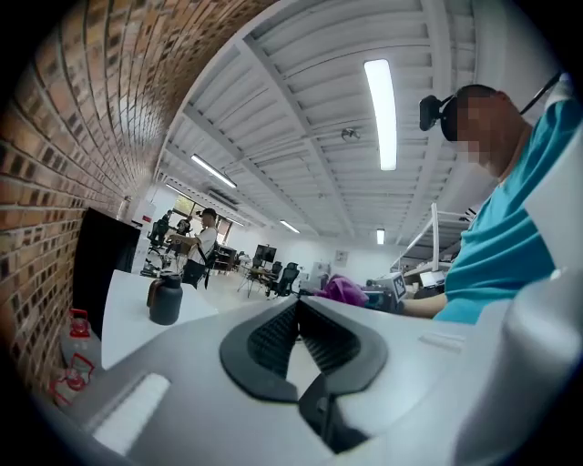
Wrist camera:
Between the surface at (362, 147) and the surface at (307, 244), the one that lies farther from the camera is the surface at (307, 244).
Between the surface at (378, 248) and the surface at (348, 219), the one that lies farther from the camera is the surface at (378, 248).
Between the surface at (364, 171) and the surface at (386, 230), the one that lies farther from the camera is the surface at (386, 230).
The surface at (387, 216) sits 3.16 meters from the camera.
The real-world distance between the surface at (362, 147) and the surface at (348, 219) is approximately 2.29 meters.
